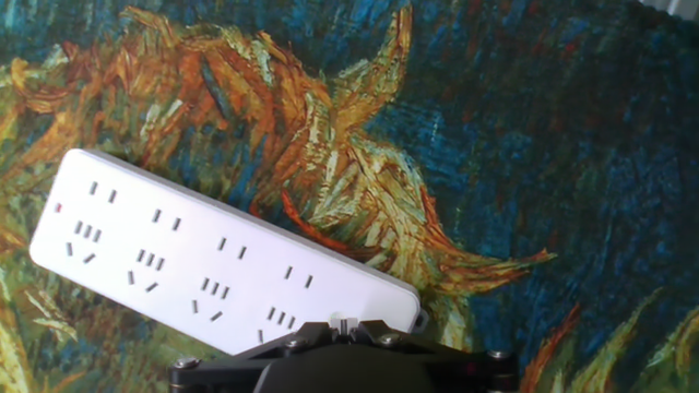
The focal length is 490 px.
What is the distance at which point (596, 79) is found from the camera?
11.38 inches

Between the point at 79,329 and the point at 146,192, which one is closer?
the point at 146,192

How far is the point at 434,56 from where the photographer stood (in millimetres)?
299

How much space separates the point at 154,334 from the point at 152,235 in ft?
0.24

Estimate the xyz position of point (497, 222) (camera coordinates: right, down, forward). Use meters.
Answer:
(0.086, 0.018, 0.296)

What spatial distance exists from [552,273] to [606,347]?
53mm

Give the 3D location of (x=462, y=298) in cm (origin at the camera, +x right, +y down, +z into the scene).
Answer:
(6.6, 6.4, 29.7)

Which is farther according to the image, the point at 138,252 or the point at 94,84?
the point at 94,84

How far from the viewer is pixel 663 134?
0.28 m

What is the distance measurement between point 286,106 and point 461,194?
0.12 m

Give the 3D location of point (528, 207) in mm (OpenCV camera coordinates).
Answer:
(104, 9, 294)

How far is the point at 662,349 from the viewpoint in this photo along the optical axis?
0.942 ft

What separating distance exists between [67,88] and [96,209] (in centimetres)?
9.2

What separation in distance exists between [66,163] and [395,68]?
0.672 feet

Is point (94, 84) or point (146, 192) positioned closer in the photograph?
point (146, 192)

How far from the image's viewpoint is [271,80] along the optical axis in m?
0.31

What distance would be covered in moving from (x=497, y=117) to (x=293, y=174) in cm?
12.9

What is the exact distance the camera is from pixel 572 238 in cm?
29.1

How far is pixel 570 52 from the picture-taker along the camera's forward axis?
0.29m

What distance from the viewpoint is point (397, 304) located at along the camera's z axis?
10.83 inches

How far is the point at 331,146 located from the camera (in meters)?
0.31
